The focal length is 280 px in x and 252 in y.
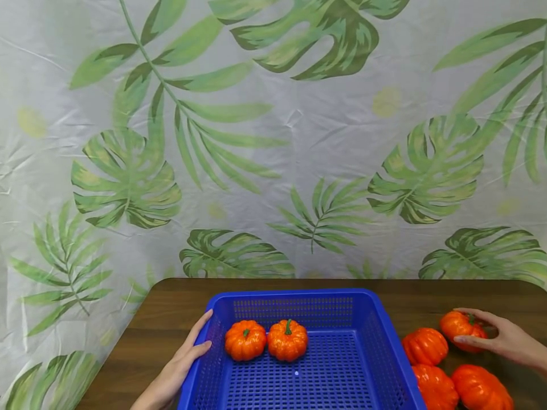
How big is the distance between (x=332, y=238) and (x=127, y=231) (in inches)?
18.77

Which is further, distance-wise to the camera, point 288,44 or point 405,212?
point 405,212

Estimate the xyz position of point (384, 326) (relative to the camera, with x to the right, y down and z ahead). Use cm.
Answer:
(19.8, 24.2, 48.9)

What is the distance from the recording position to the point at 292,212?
2.001 ft

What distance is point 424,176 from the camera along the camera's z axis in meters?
0.556

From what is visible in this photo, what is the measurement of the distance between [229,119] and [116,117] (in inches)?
8.09

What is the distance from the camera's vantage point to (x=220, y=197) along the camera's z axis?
605mm

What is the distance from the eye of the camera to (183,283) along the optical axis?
0.752 metres

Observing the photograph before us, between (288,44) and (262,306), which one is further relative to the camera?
(262,306)

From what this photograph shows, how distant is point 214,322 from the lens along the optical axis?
53.5 cm

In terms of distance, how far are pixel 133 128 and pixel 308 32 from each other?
355 mm

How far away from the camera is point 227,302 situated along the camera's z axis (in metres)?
0.572

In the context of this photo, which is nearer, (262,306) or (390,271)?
(262,306)

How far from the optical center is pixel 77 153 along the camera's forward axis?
52.0 centimetres

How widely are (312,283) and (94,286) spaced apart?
0.493 m

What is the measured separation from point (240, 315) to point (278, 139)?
1.351 feet

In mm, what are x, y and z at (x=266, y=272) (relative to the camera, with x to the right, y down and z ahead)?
(-18, 203, 739)

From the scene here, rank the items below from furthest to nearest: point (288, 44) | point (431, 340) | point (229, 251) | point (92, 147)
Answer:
point (229, 251)
point (92, 147)
point (431, 340)
point (288, 44)

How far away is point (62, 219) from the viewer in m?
0.495

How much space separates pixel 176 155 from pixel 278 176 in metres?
0.216

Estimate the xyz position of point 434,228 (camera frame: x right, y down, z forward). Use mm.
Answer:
(362, 59, 615)

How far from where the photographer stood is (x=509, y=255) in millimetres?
649

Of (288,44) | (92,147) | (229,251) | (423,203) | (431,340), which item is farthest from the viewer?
(229,251)
